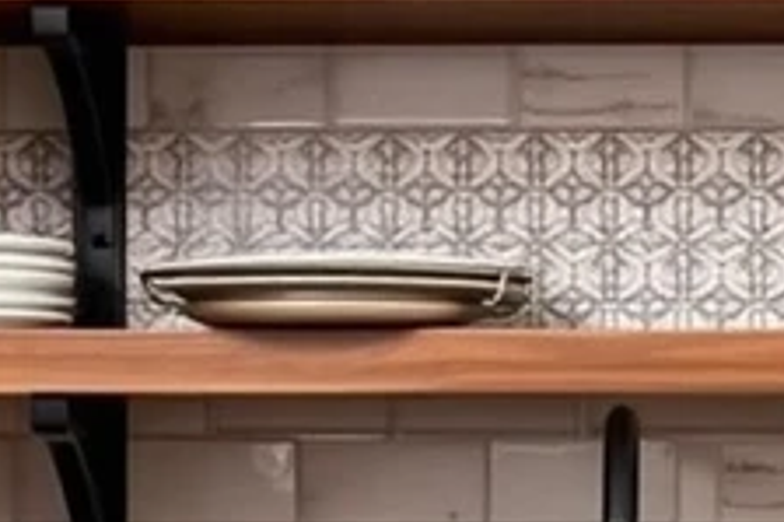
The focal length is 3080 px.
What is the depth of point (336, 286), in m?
3.006
